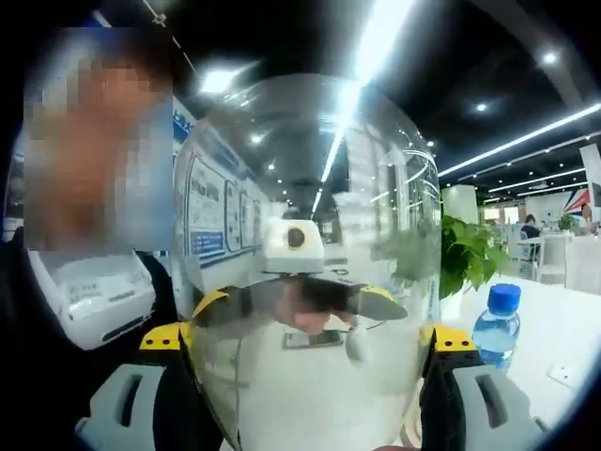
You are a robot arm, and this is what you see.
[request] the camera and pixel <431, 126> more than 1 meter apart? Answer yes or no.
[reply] Yes
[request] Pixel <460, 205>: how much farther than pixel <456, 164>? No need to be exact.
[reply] The gap is 1.2 meters.
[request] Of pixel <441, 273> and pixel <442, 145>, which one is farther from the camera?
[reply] Pixel <442, 145> is the farther one.
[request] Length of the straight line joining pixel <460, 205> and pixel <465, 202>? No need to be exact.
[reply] About 0.2 meters.
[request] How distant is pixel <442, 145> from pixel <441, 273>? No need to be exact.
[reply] Around 3.8 meters, point to point.
